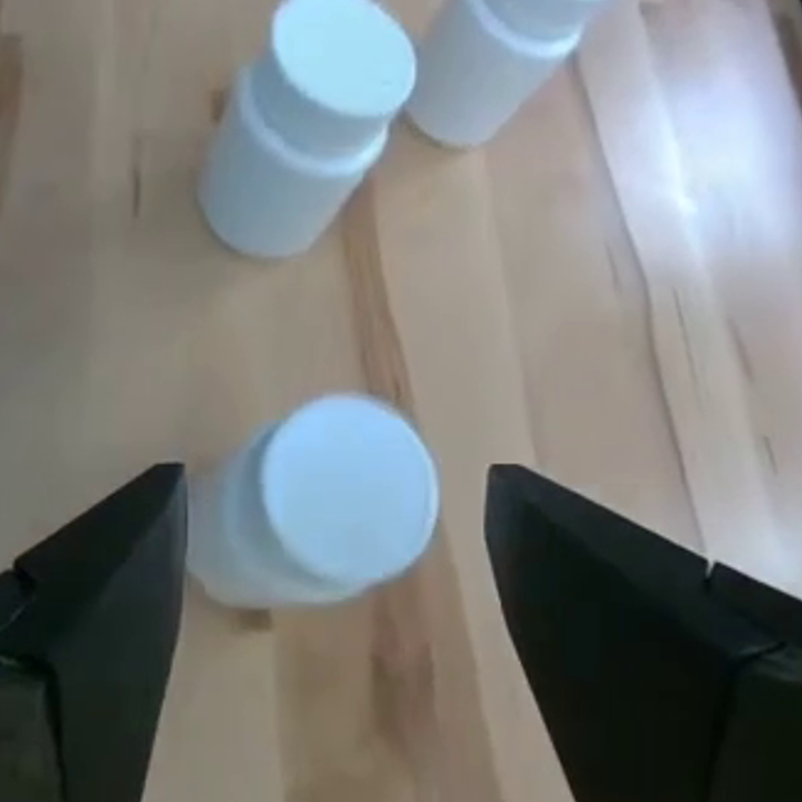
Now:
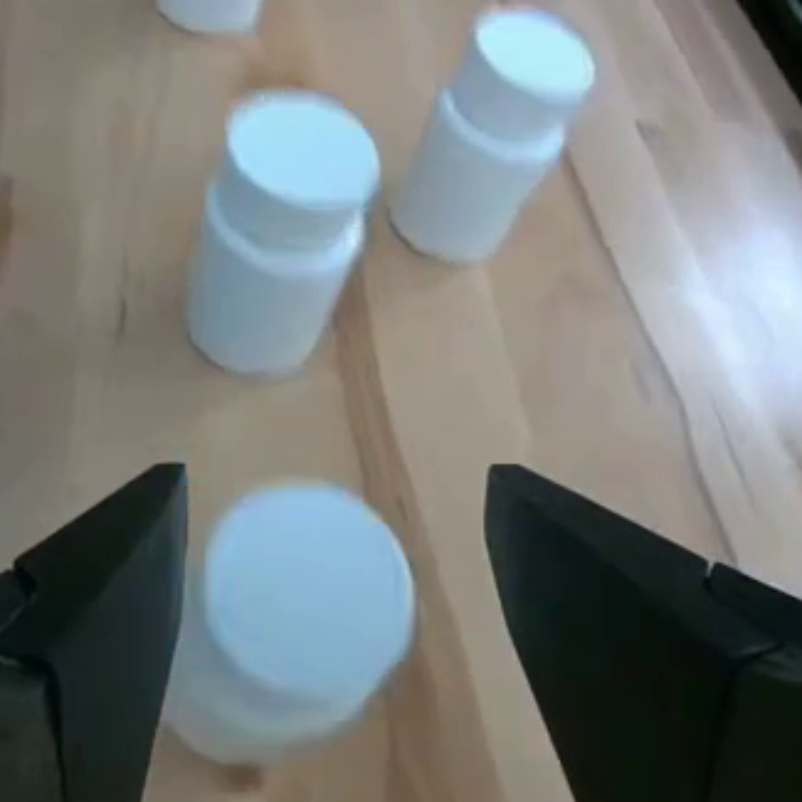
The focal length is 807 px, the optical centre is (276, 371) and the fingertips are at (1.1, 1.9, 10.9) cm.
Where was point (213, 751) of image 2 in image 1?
[233, 604]
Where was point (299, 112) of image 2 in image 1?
[341, 9]
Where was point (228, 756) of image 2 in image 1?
[245, 604]
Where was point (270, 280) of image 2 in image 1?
[298, 179]
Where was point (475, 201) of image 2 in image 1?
[487, 92]
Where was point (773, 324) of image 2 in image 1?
[735, 210]
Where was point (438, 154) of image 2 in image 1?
[456, 40]
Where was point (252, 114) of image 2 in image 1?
[294, 8]
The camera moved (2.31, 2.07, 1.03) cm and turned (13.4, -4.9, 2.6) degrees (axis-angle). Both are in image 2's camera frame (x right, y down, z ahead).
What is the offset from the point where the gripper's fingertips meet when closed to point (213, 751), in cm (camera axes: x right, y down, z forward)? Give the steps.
Same point in image 1: (233, 604)
Lens distortion: small
With the camera's turn undone = (233, 604) rotated by (-13.4, 4.9, -2.6) degrees = (318, 828)
Disparity in x = 318 - 213 = 105 px
Pixels from centre = 318 - 276 = 42 px
Depth = (focal length · move right - pixels from centre · move ahead) / disparity = (807 · 2.31 - 42 · 1.03) / 105 = (1864.17 - 43.26) / 105 = 1820.91 / 105 = 17.3 cm
Right of the camera = (x - centre x) · depth / focal length = (213 - 276) · 17.3 / 807 = -1.4 cm
Down from the camera = (y - centre y) · depth / focal length = (751 - 371) · 17.3 / 807 = 8.1 cm
From the fingertips = (right, down, depth) - fingertips = (-1.4, 8.1, 17.3) - (1.1, 1.9, 10.9) = (-2.5, 6.2, 6.4) cm
Would closing now pinch that exact spot? no
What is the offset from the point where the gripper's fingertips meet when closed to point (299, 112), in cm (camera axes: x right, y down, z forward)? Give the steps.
Same point in image 1: (341, 9)
Lens distortion: small
With the camera's turn undone = (341, 9) rotated by (-13.4, 4.9, -2.6) degrees = (393, 212)
Disparity in y = 212 - 112 = 100 px
Pixels from centre = 212 - 371 = -159 px
Depth = (focal length · move down - pixels from centre · move ahead) / disparity = (807 · 2.07 - (-159) · 1.03) / 100 = (1670.49 - (-163.77)) / 100 = 1834.26 / 100 = 18.3 cm
Right of the camera = (x - centre x) · depth / focal length = (299 - 276) · 18.3 / 807 = 0.5 cm
Down from the camera = (y - centre y) · depth / focal length = (112 - 371) · 18.3 / 807 = -5.9 cm
From the fingertips = (right, down, depth) - fingertips = (0.5, -5.9, 18.3) - (1.1, 1.9, 10.9) = (-0.6, -7.8, 7.4) cm
Would closing now pinch that exact spot? no
